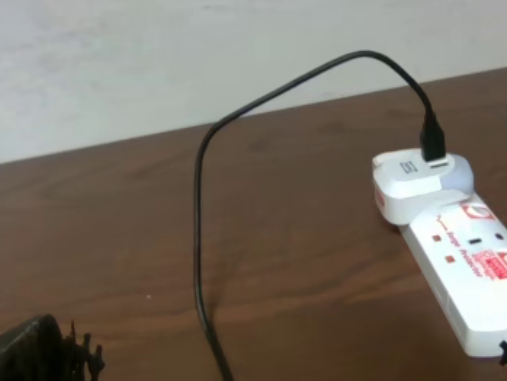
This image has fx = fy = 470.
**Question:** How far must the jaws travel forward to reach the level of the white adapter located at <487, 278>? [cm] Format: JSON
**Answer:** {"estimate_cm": 16.3}

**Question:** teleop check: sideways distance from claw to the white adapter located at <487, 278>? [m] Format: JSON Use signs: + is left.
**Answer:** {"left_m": -0.118}

